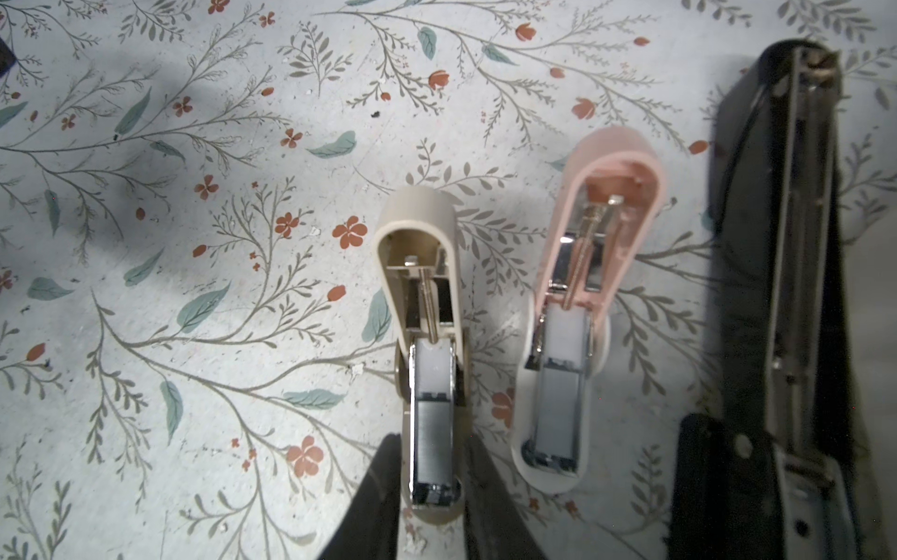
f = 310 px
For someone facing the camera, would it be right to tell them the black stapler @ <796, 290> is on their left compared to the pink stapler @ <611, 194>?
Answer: yes
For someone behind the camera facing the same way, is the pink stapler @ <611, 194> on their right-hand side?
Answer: yes
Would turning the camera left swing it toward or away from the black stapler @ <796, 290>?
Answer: away from
